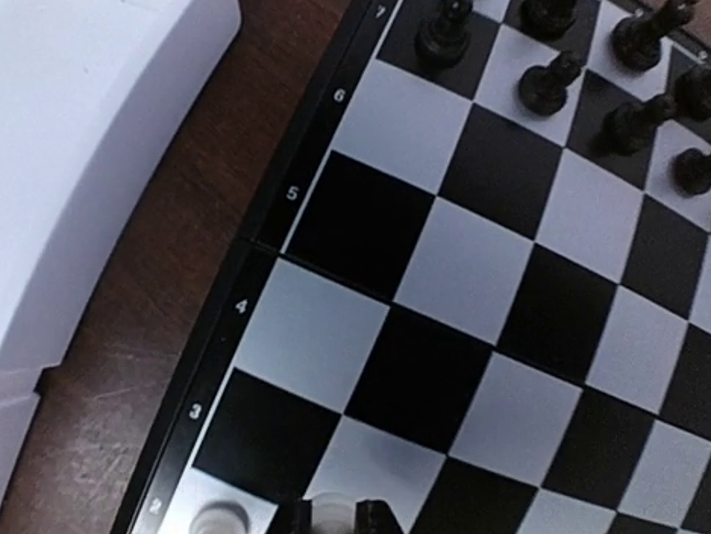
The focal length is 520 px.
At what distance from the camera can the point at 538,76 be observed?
13.9 cm

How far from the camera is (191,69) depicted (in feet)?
0.451

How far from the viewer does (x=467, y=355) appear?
0.452ft

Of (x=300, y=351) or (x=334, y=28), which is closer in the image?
(x=300, y=351)

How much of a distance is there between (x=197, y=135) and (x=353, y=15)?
62 millimetres

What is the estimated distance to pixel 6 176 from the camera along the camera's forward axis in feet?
0.469

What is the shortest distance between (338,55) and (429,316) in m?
0.080

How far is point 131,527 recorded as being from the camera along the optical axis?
126mm

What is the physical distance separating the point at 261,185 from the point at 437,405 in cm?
7.7

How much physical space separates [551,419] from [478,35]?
117mm

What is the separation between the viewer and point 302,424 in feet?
0.436

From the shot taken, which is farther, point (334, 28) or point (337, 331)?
point (334, 28)

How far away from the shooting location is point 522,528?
0.441 ft

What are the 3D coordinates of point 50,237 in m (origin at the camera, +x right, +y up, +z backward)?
(-0.072, 0.007, -0.108)

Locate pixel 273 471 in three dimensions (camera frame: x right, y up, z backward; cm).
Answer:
(-2.2, -5.5, -13.1)

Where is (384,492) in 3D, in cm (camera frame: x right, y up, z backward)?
(0.8, -6.2, -13.2)

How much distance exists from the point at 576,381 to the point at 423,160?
78 mm

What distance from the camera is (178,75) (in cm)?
13.1

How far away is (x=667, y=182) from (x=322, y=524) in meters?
0.146

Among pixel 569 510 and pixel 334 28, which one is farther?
pixel 334 28

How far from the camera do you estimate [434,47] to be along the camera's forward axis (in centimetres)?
14.0
